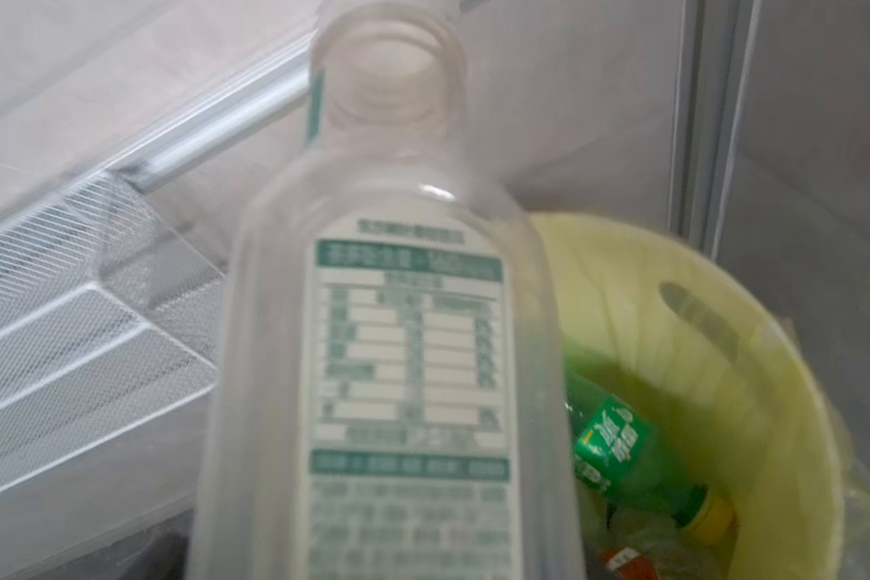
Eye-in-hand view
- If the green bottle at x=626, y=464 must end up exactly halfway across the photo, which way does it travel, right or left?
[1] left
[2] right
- 1
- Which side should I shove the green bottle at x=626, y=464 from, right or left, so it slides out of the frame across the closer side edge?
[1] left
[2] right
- 1
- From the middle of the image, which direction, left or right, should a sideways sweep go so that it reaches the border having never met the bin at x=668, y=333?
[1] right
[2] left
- 2
